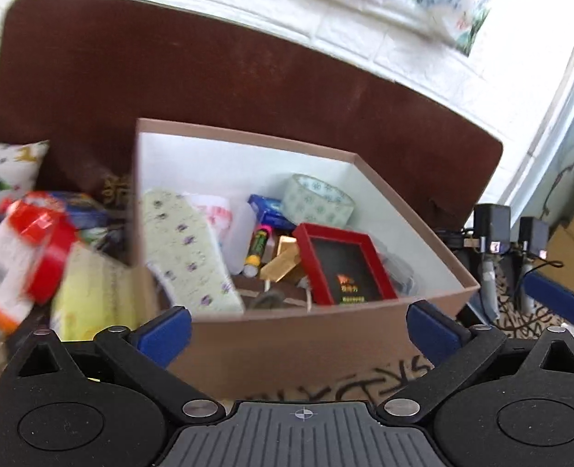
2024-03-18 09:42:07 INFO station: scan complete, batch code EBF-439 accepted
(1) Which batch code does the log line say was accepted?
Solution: The accepted batch code was EBF-439.
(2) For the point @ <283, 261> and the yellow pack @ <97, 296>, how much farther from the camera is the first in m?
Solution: Approximately 0.123 metres
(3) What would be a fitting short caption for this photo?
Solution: Gripper facing a box of small items
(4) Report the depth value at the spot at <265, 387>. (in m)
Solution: Approximately 0.262 metres
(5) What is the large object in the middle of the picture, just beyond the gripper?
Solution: An open brown box
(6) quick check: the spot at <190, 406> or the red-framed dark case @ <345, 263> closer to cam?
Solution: The spot at <190, 406>
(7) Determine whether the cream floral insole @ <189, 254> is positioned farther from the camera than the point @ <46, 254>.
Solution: Yes
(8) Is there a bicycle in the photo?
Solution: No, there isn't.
